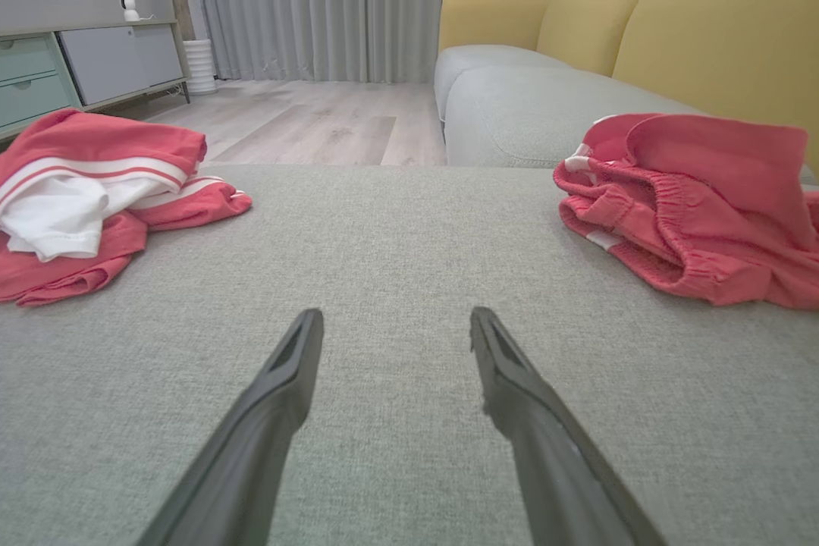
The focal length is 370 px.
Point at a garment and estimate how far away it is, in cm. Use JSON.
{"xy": [689, 202], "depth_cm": 20.6}
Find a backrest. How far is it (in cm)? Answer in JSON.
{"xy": [767, 61], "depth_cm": 71.3}
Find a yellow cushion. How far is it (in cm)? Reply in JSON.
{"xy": [582, 27], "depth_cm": 165.1}
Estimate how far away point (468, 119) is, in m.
0.916
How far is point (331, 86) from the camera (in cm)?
316.6
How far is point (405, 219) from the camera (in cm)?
28.4
